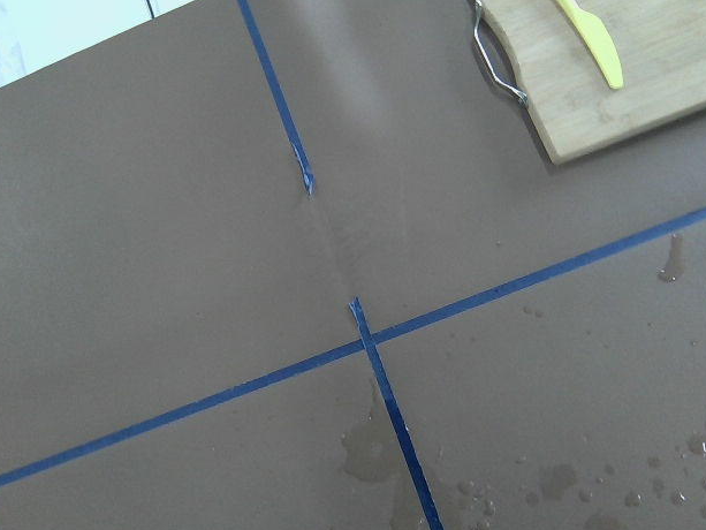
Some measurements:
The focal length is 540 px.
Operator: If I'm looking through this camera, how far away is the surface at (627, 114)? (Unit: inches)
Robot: 18.3 inches.
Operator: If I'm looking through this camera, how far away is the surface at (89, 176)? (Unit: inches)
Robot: 21.6 inches.
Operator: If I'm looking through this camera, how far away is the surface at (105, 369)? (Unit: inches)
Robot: 20.1 inches.
